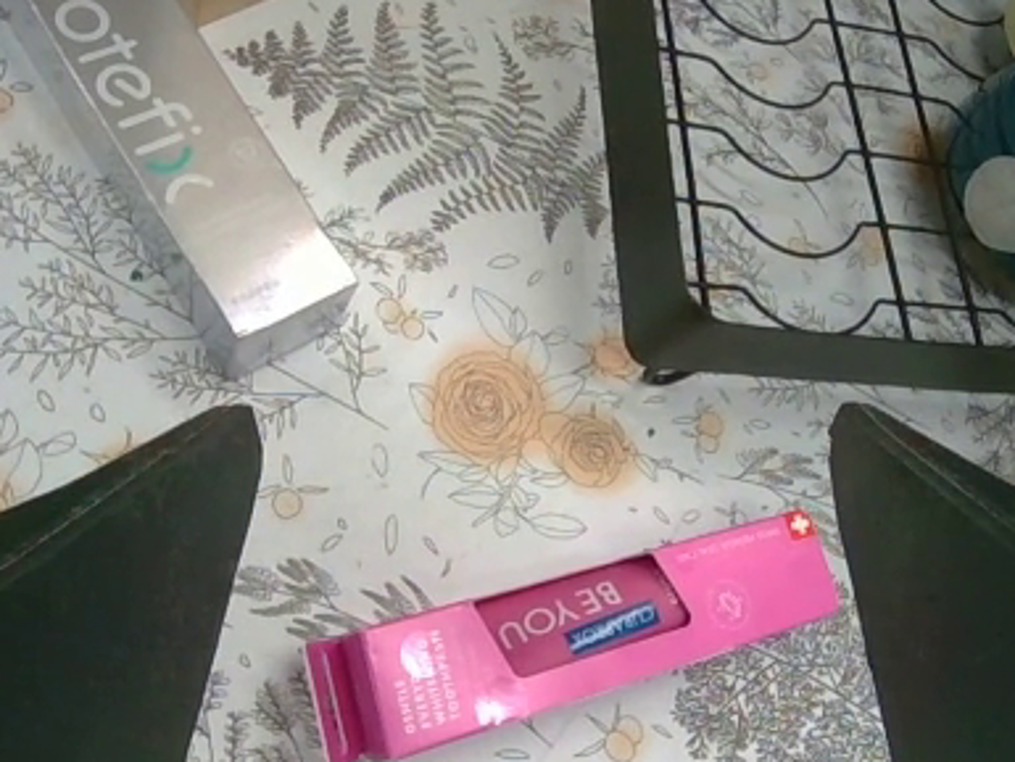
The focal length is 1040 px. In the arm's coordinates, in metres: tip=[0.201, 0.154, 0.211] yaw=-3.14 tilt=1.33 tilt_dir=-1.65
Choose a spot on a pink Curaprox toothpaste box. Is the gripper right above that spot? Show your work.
Pink Curaprox toothpaste box: at (404, 686)
Going straight down, the gripper lands at: (331, 622)
Error right in the image ≈ 0.018 m
Error up in the image ≈ -0.021 m
Image right, in the arm's axes = (cos(yaw), sin(yaw)) = (cos(-3.14), sin(-3.14)) = (-1.000, -0.002)
Image up, in the arm's axes = (-sin(yaw), cos(yaw)) = (0.002, -1.000)
Move = error right × image right + error up × image up = 0.018 × (-1.000, -0.002) + (-0.021) × (0.002, -1.000) = (-0.018, 0.021) m
New position = tip + move = (0.201, 0.154) + (-0.018, 0.021) = (0.183, 0.175) m
Distance to move = √((-0.018)² + 0.021²) = 0.028 m
Lined up (within 0.02 m)? 0.028 ≥ 0.02, so no
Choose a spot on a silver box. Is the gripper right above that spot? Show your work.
Silver box: at (159, 114)
Going straight down, the gripper lands at: (331, 622)
Error right in the image ≈ -0.074 m
Error up in the image ≈ 0.144 m
Image right, in the arm's axes = (cos(yaw), sin(yaw)) = (cos(-3.14), sin(-3.14)) = (-1.000, -0.002)
Image up, in the arm's axes = (-sin(yaw), cos(yaw)) = (0.002, -1.000)
Move = error right × image right + error up × image up = -0.074 × (-1.000, -0.002) + 0.144 × (0.002, -1.000) = (0.074, -0.144) m
New position = tip + move = (0.201, 0.154) + (0.074, -0.144) = (0.275, 0.010) m
Distance to move = √(0.074² + (-0.144)²) = 0.162 m
Lined up (within 0.02 m)? 0.162 ≥ 0.02, so no
